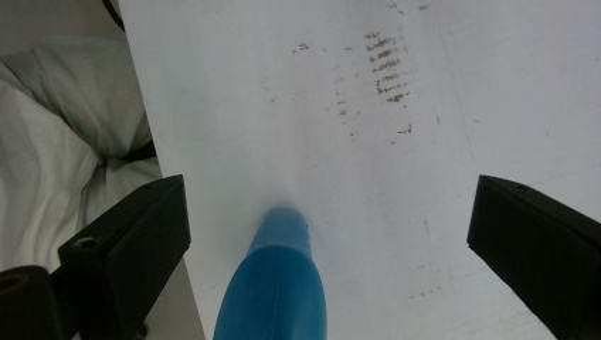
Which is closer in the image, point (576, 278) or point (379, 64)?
point (576, 278)

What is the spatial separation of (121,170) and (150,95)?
21.1 cm

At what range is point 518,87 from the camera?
308 mm

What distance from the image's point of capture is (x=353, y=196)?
0.30m

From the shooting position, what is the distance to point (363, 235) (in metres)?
0.30

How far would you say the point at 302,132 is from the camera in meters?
0.30

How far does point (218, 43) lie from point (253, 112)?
0.07 meters

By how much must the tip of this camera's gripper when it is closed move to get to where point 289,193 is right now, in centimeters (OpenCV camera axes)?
(-1.9, 1.7, 19.0)

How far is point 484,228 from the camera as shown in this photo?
9.1 cm

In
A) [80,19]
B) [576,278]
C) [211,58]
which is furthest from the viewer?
[80,19]

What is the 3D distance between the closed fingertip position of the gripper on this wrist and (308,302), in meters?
0.06

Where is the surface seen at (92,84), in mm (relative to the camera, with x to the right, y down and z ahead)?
(-275, -113, 406)

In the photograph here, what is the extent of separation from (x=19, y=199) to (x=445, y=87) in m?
0.49

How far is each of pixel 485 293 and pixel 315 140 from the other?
0.23m

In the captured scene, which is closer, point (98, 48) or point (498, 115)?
point (498, 115)

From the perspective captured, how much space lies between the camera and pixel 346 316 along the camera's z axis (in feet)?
1.00

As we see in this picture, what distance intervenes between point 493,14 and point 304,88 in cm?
20.5

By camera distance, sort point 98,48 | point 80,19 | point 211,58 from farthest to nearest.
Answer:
point 80,19
point 98,48
point 211,58

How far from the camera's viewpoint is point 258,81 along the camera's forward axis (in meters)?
0.30

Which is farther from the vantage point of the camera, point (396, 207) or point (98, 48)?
point (98, 48)

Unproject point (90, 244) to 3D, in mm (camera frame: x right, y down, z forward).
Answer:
(-42, 15, 61)

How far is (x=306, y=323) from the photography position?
5.21 inches

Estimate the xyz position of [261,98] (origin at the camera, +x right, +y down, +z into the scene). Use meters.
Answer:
(-0.037, -0.069, 0.300)

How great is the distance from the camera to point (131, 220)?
69 millimetres

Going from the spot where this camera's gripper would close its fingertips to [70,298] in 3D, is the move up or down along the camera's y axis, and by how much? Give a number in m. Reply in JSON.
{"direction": "down", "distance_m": 0.018}

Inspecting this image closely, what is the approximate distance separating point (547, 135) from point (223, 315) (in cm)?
34.8

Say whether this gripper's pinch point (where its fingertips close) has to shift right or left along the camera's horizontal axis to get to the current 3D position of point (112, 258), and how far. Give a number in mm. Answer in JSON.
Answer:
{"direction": "left", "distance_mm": 46}
